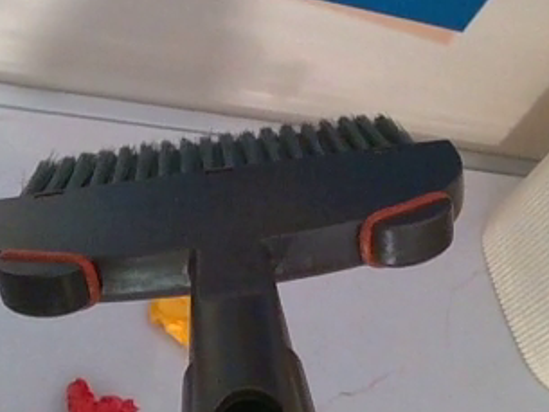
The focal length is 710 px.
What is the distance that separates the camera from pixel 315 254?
18.1 centimetres

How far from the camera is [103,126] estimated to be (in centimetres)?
57.6

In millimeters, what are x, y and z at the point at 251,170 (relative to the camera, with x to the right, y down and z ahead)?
(-7, -10, 202)

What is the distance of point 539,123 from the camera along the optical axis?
0.727 meters

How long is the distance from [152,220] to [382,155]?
68mm

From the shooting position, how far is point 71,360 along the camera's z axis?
0.462 m

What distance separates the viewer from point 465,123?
711 millimetres

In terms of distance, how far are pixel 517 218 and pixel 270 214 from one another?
0.476 metres

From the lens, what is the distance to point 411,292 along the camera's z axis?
1.960ft

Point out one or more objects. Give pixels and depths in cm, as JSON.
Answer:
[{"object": "black brush", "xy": [229, 202], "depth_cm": 18.9}]

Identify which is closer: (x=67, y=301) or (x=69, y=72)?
(x=67, y=301)

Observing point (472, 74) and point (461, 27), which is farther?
point (472, 74)

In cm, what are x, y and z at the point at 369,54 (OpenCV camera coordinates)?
(8.2, -12.9, 61.4)

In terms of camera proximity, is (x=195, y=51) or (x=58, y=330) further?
(x=195, y=51)

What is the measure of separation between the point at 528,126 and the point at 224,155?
584 mm

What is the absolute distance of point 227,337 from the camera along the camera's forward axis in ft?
0.412

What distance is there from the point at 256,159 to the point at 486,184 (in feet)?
1.766

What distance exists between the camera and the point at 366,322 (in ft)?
1.847
